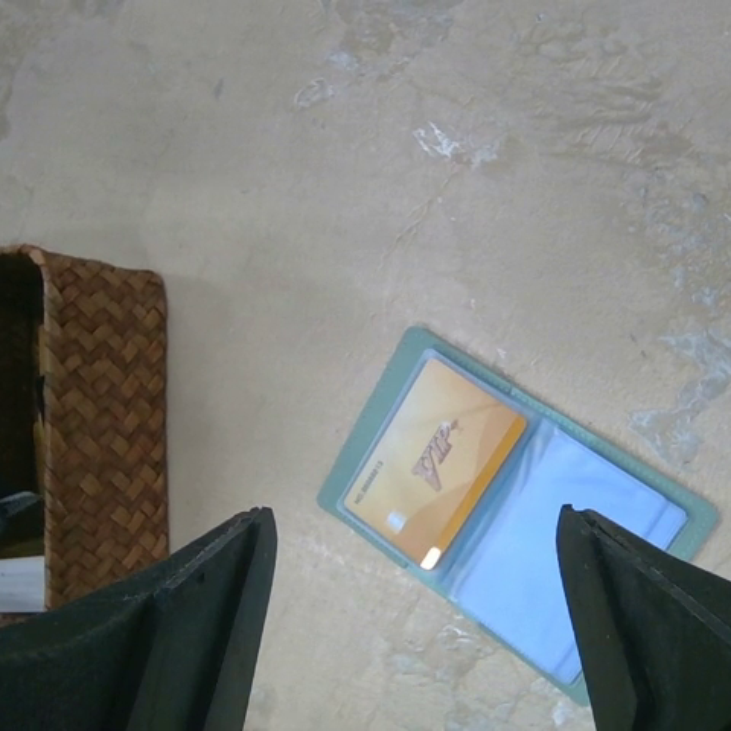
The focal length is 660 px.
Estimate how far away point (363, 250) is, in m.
0.336
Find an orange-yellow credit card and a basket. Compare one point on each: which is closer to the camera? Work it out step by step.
Orange-yellow credit card: pixel (453, 433), depth ≈ 31.2 cm
Basket: pixel (17, 384), depth ≈ 40.7 cm
Depths: 31.2 < 40.7
Answer: orange-yellow credit card
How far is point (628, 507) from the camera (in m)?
0.279
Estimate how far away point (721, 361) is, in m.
0.275
